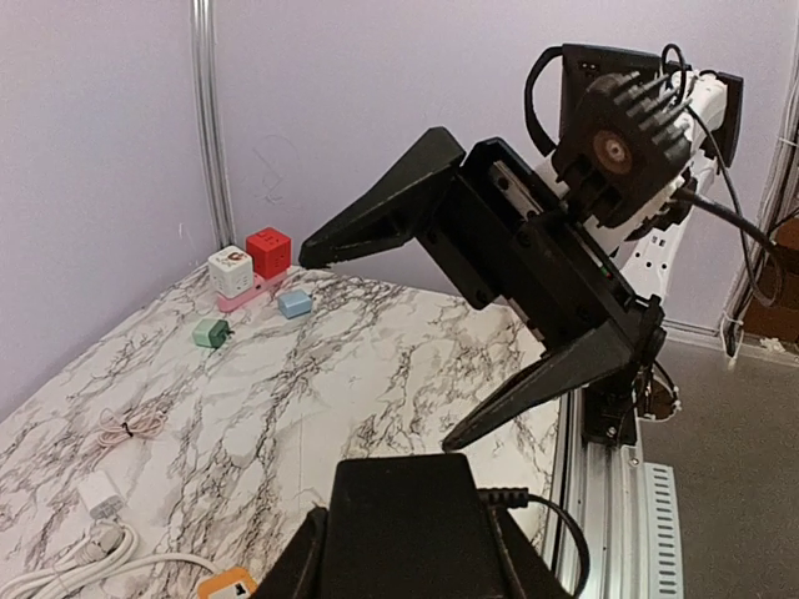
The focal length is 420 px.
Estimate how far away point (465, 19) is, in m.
0.525
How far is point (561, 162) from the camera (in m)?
0.140
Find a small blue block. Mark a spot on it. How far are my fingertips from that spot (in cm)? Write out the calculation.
Where the fingertips would meet: at (411, 527), depth ≈ 9.3 cm
Small blue block: at (295, 303), depth ≈ 64.1 cm
Forward = object depth − fingertip depth = 64.1 − 9.3 = 54.8 cm
Right of the fingertips ≈ -17.5 cm
Down from the fingertips ≈ -6.0 cm
Total distance = √(forward² + right² + down²) = √(54.8² + (-17.5)² + (-6.0)²) = 57.8 cm
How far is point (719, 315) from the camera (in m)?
0.607
